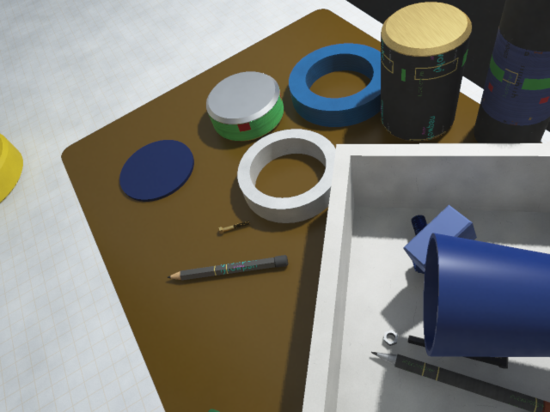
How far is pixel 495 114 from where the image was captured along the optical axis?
0.38 meters

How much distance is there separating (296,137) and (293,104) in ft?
0.25

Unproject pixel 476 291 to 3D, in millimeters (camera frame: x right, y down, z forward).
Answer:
(106, 45, 227)

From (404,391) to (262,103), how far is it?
1.011 feet

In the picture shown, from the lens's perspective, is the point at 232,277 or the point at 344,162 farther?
the point at 232,277

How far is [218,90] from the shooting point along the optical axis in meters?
0.49

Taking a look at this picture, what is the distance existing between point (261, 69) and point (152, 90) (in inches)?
5.89

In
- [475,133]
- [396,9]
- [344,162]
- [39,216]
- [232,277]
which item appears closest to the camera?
[344,162]

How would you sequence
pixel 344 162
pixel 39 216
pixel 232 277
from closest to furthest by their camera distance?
pixel 344 162
pixel 232 277
pixel 39 216

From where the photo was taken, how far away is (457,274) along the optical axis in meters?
0.23

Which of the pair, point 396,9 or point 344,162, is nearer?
point 344,162

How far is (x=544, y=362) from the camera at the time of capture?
0.980ft

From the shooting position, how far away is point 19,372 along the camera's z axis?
37.6 cm

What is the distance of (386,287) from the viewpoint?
0.35m

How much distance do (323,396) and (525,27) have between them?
0.29 m

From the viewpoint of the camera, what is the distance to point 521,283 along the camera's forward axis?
22.7cm

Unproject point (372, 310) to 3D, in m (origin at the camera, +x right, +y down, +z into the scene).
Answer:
(0.078, 0.083, 0.343)

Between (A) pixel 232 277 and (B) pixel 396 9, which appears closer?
(A) pixel 232 277

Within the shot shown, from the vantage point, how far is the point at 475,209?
376mm

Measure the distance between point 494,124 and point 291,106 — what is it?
217 mm

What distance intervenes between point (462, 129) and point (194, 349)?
332 millimetres

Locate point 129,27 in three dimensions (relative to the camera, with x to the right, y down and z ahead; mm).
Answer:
(-231, -283, 683)

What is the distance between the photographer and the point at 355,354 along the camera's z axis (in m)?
0.33
